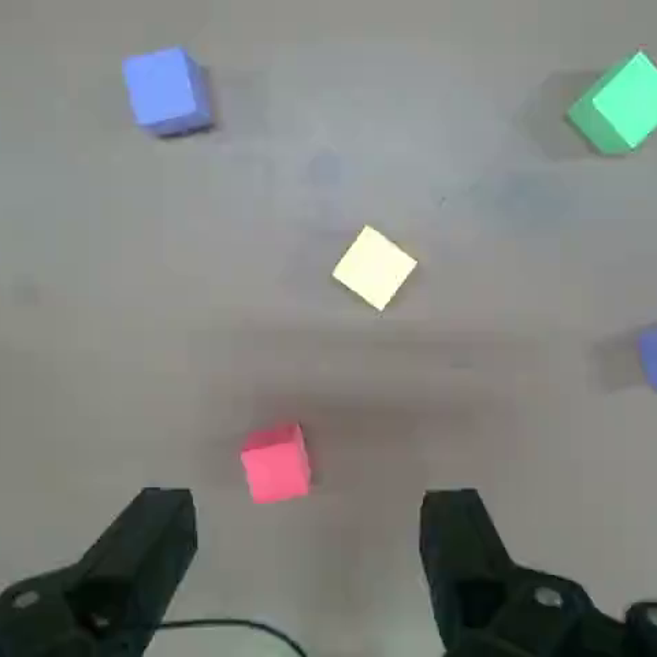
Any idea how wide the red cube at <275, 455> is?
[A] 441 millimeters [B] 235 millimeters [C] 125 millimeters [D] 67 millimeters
[D]
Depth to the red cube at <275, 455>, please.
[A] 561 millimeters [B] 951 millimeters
[A]
